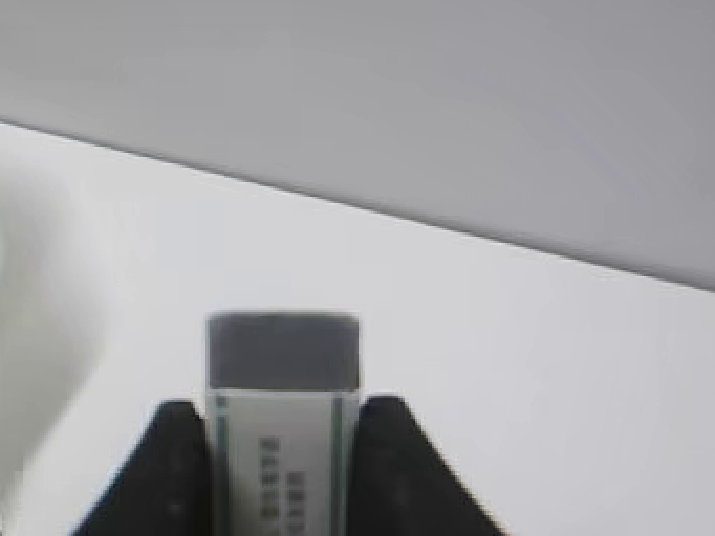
Along whichever side is longest, how long is the grey eraser @ (x=261, y=350)?
Answer:
Looks like 1.5 cm.
